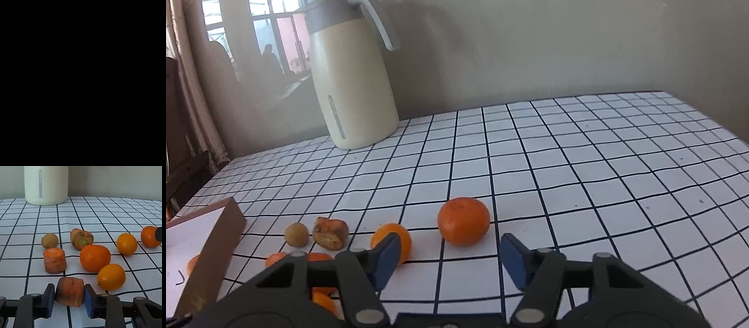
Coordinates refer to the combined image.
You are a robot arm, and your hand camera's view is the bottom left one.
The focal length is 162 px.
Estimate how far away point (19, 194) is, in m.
0.55
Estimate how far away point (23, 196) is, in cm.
55.4
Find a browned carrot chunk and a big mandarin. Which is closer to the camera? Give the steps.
Browned carrot chunk: at (70, 293), depth ≈ 13.6 cm
Big mandarin: at (95, 258), depth ≈ 19.6 cm
Depths: 13.6 < 19.6
Closer: browned carrot chunk
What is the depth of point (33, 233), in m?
0.31
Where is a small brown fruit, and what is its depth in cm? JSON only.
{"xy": [49, 241], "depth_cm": 24.4}
